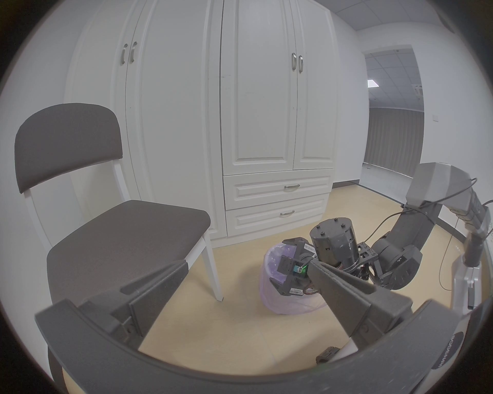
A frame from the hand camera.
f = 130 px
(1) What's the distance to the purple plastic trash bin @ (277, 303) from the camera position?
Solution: About 326 mm.
